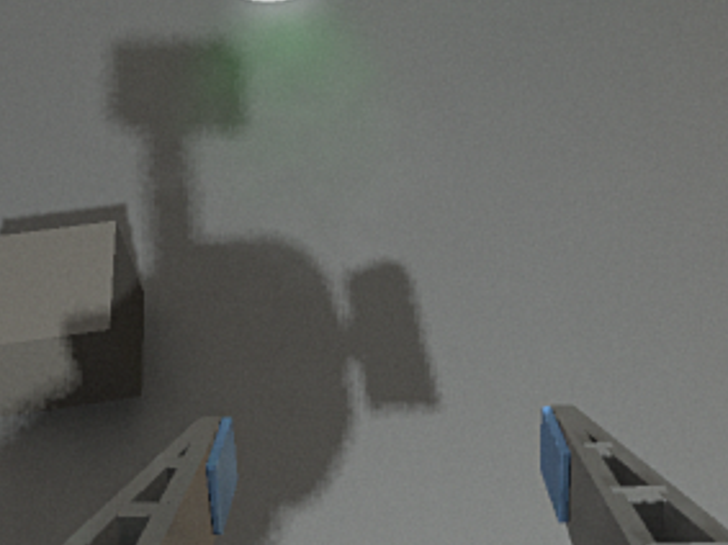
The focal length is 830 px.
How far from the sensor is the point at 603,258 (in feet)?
1.069

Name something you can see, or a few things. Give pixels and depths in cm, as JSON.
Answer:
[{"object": "block", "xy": [52, 320], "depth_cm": 26.4}]

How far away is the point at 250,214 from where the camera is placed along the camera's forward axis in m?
0.345

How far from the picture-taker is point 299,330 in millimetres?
310

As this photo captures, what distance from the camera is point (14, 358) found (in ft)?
0.872

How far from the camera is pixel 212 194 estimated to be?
353mm

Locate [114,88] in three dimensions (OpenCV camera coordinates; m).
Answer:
(-0.121, -0.089, 0.397)

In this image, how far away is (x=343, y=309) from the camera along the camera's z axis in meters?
0.315

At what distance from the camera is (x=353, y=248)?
33.3 centimetres

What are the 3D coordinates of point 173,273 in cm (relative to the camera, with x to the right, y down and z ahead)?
(-7.5, 0.0, 32.8)

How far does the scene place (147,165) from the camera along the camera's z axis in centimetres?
36.5
